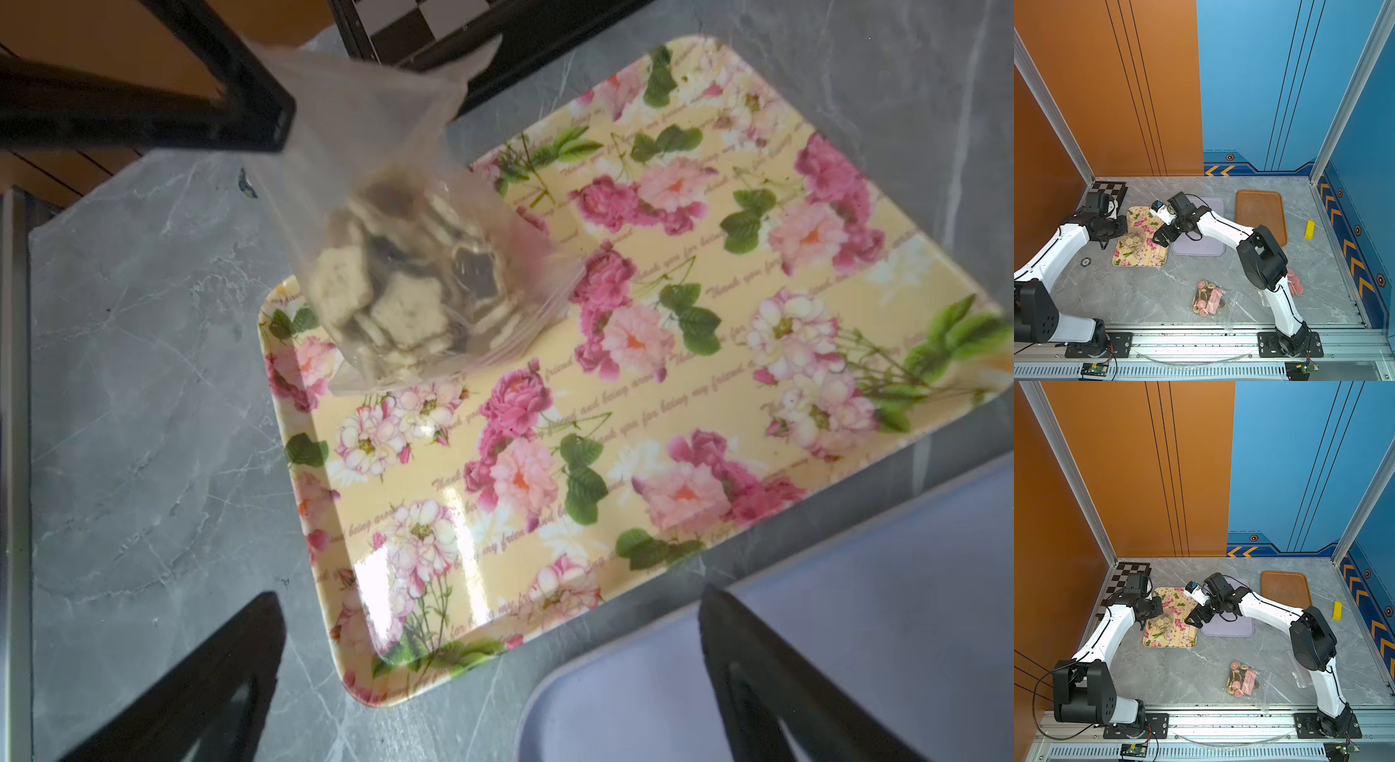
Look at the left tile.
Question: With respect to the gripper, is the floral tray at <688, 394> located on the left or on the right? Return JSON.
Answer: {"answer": "right"}

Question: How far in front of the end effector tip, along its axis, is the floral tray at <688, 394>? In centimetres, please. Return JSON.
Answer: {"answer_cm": 10.4}

